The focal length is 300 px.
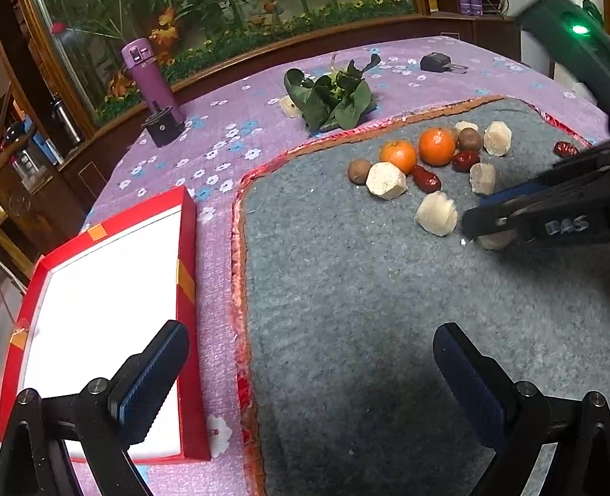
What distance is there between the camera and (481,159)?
0.793ft

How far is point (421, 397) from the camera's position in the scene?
0.432ft

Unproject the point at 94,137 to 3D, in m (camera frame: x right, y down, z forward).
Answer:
(-1.070, -0.554, 1.145)

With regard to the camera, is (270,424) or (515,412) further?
(270,424)

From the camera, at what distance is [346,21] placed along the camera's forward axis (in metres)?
1.131

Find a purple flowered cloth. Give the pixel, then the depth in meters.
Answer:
[218,147], 0.416 meters

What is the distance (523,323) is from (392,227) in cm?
11.8

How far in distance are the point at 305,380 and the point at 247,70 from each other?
1375mm

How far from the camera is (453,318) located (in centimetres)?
15.5

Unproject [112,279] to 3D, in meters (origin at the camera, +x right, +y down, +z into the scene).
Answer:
(-0.204, 0.033, 0.264)

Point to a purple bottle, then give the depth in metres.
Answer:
[146,75], 0.472 metres

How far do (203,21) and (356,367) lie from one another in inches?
58.61

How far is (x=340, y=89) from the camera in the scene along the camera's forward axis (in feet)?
1.148

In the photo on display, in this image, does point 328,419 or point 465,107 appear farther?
point 465,107

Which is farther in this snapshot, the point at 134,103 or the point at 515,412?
the point at 134,103

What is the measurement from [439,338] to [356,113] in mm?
288

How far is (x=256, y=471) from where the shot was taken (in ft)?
0.405

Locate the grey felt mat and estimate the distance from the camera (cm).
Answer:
(362, 296), 18.2 cm

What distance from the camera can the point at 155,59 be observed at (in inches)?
18.68

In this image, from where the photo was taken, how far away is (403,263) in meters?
0.191
